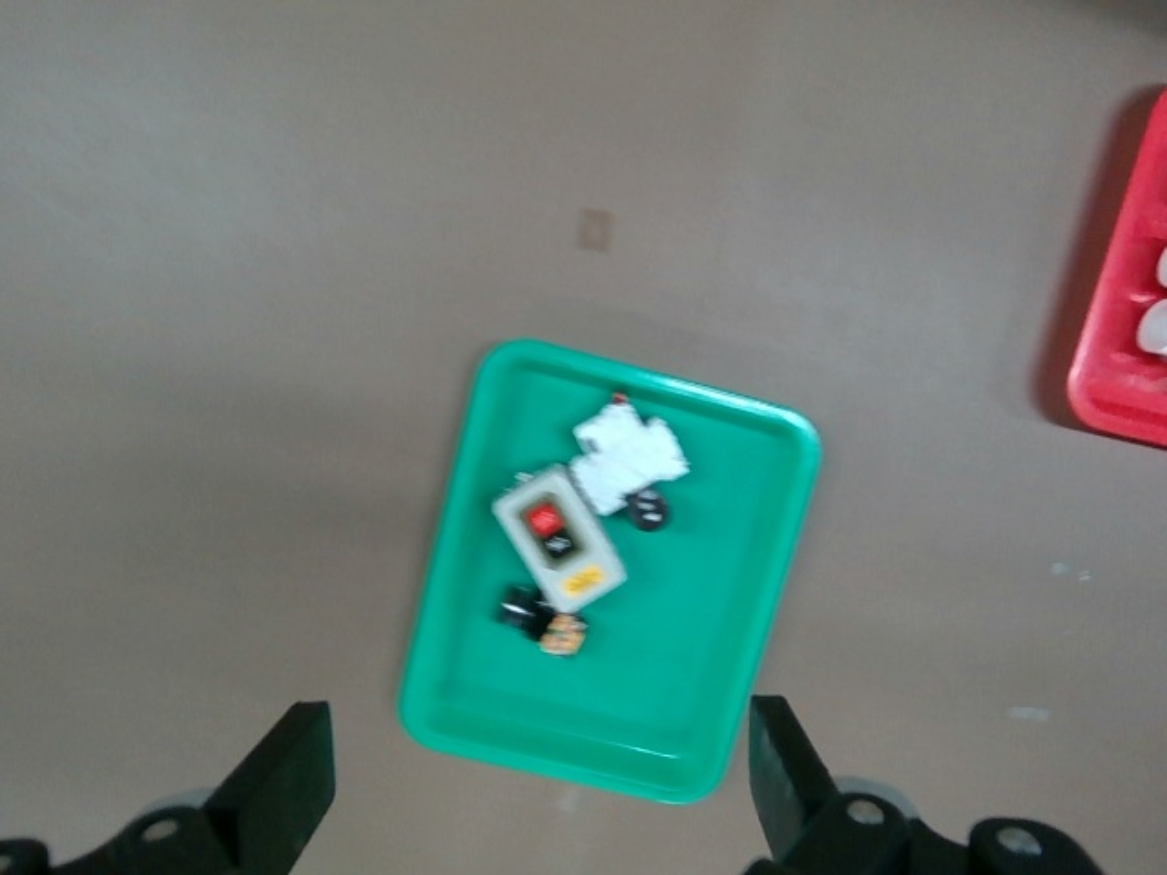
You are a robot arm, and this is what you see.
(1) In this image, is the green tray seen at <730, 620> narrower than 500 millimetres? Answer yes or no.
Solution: Yes
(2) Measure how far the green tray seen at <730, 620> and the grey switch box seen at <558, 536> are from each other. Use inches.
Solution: Roughly 6.6 inches
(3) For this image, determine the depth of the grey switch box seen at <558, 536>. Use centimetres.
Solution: Roughly 50.9 centimetres
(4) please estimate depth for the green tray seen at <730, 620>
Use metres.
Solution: Roughly 0.569 metres
